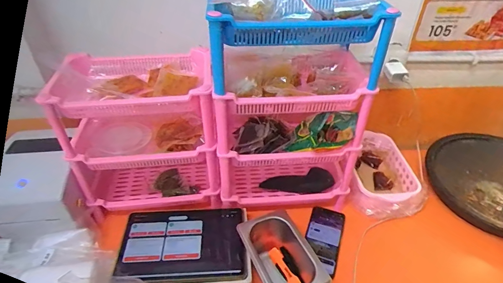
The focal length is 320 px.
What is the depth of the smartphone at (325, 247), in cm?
72.9
